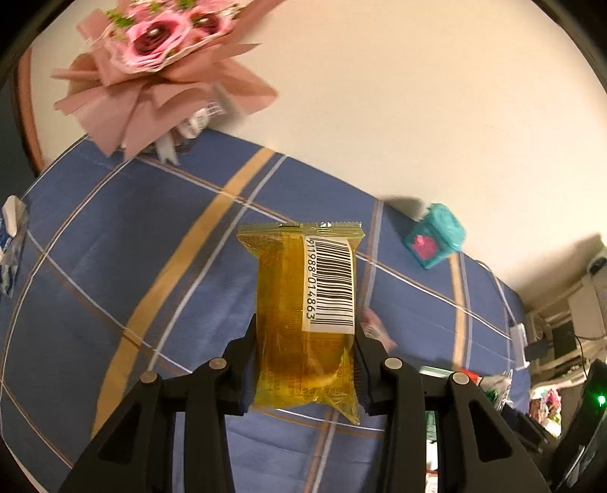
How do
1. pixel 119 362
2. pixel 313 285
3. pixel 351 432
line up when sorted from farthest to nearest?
pixel 351 432 → pixel 119 362 → pixel 313 285

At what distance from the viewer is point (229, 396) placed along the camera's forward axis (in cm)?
6.4

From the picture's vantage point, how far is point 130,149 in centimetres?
21.9

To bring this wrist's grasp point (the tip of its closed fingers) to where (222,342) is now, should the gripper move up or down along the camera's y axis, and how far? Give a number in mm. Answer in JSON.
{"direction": "down", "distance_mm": 52}

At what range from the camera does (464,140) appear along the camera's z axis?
0.28 meters

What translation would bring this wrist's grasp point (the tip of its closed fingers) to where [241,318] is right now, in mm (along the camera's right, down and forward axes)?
(-67, 29, 114)

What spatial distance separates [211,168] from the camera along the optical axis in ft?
1.13

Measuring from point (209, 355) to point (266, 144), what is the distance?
374mm

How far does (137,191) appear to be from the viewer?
27.9 cm

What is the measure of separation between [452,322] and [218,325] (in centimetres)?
36.3

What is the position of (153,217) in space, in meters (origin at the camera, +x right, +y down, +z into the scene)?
(-0.205, -0.059, 0.268)

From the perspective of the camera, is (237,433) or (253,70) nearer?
(237,433)

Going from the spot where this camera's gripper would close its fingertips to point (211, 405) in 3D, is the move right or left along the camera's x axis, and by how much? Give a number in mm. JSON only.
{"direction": "left", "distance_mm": 27}

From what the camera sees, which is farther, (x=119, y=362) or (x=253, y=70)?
(x=253, y=70)

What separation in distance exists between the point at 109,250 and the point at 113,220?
0.05 metres

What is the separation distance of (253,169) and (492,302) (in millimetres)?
583

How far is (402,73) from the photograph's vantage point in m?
0.24

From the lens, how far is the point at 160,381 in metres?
0.06

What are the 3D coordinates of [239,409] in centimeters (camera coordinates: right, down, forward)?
(-2.1, 4.8, 6.3)

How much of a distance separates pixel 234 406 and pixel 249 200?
1.002 ft

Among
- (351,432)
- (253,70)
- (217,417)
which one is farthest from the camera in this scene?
(253,70)

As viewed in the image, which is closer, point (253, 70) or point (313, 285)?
point (313, 285)

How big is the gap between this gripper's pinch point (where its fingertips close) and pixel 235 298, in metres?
0.14

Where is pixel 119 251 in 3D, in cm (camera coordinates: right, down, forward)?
(-23.3, -1.1, 23.0)

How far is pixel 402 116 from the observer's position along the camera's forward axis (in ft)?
0.97

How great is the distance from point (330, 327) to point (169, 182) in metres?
0.34

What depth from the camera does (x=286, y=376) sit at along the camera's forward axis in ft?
0.29
